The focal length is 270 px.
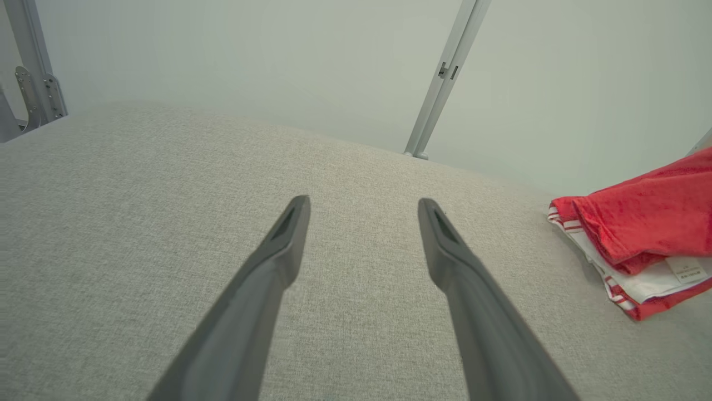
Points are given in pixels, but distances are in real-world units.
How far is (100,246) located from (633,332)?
48.4cm

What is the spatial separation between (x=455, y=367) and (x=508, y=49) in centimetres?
75.0

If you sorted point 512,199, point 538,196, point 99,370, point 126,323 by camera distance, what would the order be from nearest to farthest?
point 99,370
point 126,323
point 512,199
point 538,196

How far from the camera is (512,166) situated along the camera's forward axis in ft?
2.846

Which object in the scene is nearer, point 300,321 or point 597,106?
point 300,321

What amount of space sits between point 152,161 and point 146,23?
0.532 meters

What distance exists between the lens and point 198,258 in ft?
0.669

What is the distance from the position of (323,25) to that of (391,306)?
625 mm

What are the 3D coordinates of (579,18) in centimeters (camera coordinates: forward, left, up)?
(63.9, -55.0, 42.4)

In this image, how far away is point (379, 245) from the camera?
26.1 cm

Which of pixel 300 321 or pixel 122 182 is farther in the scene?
pixel 122 182

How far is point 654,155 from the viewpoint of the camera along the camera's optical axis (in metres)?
0.882

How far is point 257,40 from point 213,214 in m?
0.544

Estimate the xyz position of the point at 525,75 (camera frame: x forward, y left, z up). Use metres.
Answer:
(0.709, -0.450, 0.307)

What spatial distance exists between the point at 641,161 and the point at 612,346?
1.023 meters

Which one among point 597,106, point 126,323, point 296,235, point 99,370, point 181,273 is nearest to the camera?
point 296,235

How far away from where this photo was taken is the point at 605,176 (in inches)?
36.06

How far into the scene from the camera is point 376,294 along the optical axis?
219 millimetres

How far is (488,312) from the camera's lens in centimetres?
6.2

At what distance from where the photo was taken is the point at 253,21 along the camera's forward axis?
0.603m

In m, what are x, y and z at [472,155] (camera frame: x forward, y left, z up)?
(0.838, -0.361, 0.109)

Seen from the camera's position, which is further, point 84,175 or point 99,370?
point 84,175

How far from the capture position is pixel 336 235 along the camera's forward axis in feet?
0.843
